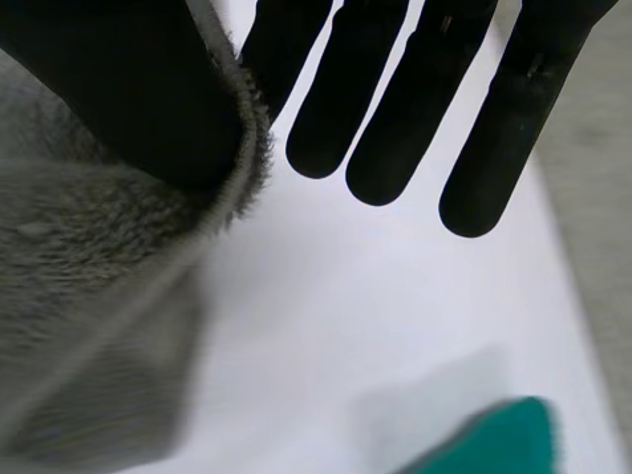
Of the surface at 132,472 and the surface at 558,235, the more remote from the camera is the surface at 558,235.
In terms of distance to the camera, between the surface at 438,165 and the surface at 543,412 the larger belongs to the surface at 438,165.
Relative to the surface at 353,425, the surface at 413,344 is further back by 0.06 metres.
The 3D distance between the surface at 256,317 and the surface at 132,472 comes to 0.10 metres.
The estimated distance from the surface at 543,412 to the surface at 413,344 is 0.12 metres.
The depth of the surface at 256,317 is 0.31 metres.
